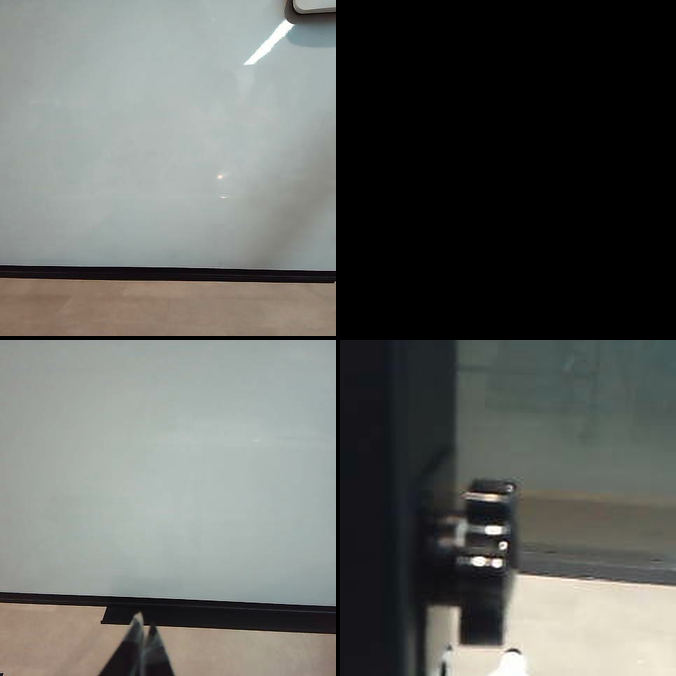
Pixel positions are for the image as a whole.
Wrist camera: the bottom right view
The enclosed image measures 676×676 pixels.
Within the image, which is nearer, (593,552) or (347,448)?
(347,448)

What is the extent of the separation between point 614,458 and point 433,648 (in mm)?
1993

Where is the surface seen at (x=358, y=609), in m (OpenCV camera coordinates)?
(-0.017, 0.011, 0.080)

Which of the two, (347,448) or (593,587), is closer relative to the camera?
(347,448)

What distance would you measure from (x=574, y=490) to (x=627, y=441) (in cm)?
19.9

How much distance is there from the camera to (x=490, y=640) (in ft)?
0.300

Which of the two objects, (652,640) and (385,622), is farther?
(652,640)

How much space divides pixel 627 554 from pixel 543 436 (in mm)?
433

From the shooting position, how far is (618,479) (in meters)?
2.074

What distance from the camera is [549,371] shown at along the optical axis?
197.9cm

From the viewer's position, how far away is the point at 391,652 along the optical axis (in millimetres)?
82

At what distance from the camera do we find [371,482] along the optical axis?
7.3cm

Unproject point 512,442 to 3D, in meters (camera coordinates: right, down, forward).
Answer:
(0.013, -0.180, 2.049)

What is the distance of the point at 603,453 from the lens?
2050 millimetres

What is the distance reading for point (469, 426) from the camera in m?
2.038

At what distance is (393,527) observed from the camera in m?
0.075

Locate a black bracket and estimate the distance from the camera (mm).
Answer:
(477, 550), 87 mm

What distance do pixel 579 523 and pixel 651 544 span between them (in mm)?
221
